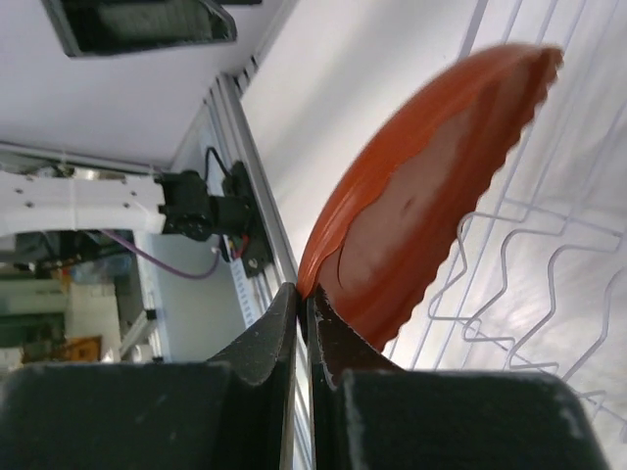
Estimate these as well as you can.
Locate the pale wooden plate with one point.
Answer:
There isn't a pale wooden plate in this view.
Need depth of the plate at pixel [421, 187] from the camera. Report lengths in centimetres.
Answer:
About 18.8 centimetres.
